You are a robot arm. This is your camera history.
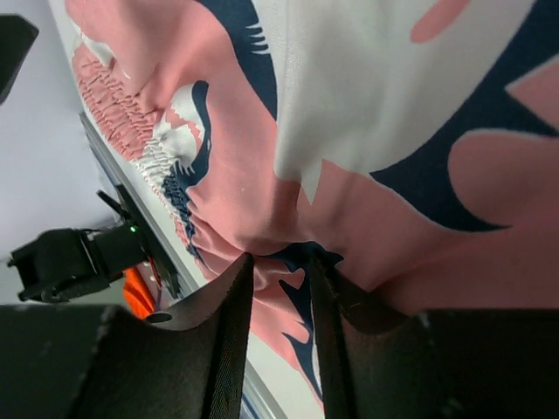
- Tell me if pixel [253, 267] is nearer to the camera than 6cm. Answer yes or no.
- no
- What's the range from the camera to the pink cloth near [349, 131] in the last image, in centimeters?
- 9.2cm
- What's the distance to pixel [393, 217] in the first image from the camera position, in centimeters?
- 9.2cm
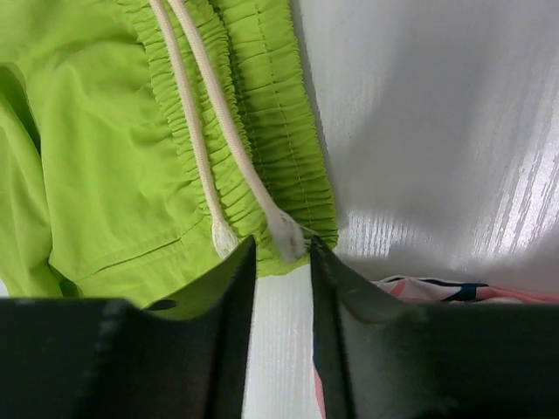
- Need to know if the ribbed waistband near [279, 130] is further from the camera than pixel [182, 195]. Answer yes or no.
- no
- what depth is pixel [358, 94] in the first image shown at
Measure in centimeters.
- 8.6cm
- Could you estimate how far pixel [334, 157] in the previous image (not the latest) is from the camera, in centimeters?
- 10.0cm
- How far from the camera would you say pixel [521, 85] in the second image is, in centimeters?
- 12.7cm
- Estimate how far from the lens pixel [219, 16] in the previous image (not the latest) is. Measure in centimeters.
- 10.7cm
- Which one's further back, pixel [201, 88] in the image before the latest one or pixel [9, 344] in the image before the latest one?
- pixel [201, 88] in the image before the latest one
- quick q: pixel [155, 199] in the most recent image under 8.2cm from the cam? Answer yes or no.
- no
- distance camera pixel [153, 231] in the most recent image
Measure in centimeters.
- 20.3cm
